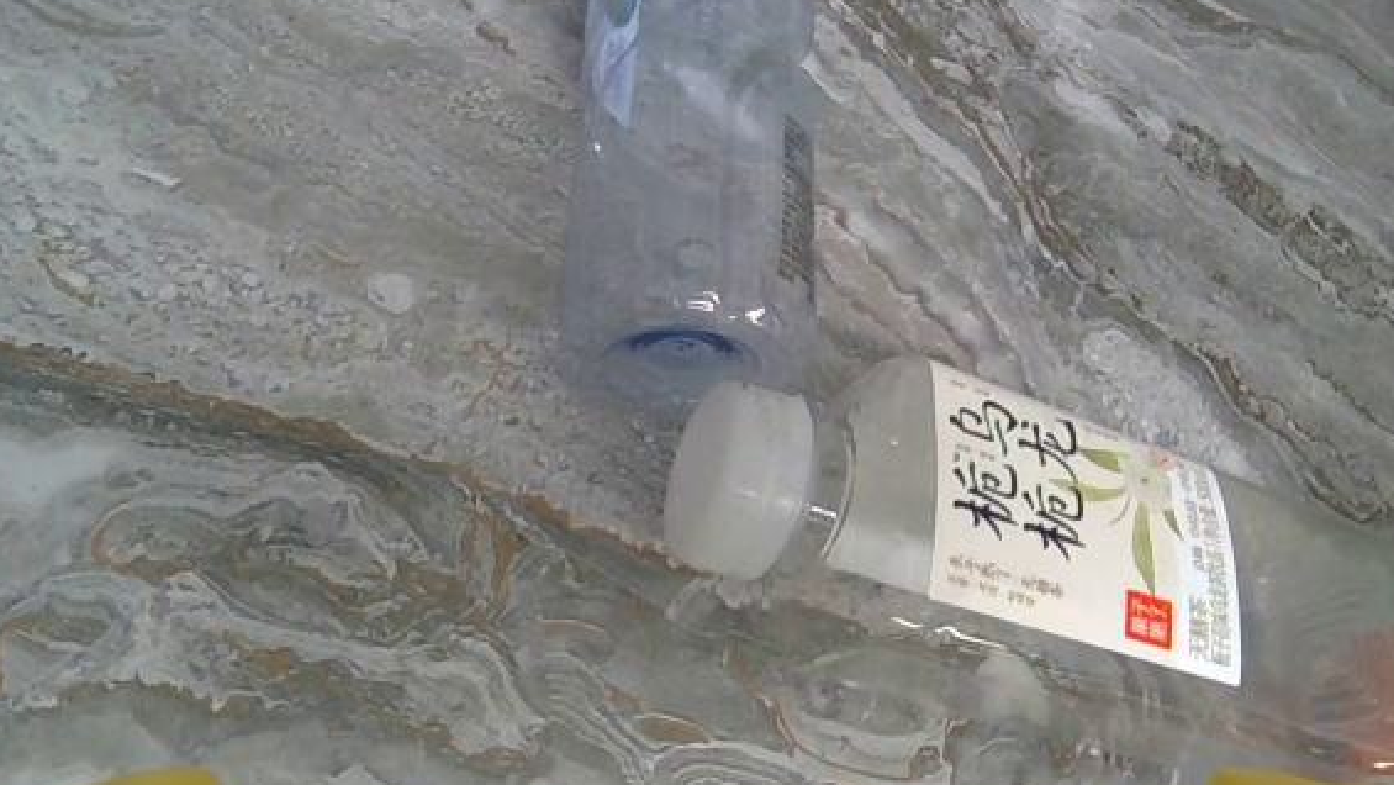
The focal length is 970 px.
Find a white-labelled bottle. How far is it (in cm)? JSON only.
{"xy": [692, 220], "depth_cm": 19.4}
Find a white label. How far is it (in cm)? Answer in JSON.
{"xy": [1081, 534], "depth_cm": 20.6}
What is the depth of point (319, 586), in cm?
19.0
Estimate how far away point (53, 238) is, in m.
0.192
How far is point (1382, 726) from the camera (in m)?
0.247
